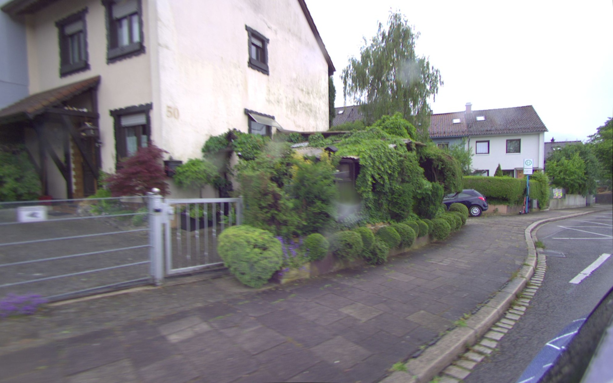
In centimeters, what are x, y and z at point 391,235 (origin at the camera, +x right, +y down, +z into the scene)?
(171, 87, 609)

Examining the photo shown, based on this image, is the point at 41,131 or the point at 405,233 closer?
the point at 405,233

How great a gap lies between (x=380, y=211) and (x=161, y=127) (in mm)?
5346

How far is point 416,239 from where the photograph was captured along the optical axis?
24.1 feet

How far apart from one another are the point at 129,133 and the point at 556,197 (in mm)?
29781

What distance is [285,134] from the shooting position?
11.0 meters

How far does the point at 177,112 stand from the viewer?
747 centimetres

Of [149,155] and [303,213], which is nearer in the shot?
[303,213]

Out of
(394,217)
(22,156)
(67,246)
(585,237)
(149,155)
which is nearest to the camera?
(67,246)

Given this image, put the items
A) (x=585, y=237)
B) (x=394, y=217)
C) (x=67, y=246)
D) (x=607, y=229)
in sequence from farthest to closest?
(x=607, y=229), (x=585, y=237), (x=394, y=217), (x=67, y=246)

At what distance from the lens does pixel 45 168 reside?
32.5ft

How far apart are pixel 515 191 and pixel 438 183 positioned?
35.7 feet

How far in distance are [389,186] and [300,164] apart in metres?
2.58

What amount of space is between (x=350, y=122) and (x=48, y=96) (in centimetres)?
1065

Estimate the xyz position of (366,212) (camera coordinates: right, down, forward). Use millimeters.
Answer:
(1410, 522, 6974)

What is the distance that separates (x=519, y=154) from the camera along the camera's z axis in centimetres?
2918

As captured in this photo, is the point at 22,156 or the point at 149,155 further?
the point at 22,156

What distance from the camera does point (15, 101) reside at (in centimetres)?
947

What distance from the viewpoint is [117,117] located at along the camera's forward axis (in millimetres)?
8161

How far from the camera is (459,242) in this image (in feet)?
27.1

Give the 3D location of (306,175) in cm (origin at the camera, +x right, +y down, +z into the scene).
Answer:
(7, -20, 506)

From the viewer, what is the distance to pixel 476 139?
30.5 meters

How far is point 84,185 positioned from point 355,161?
803 centimetres
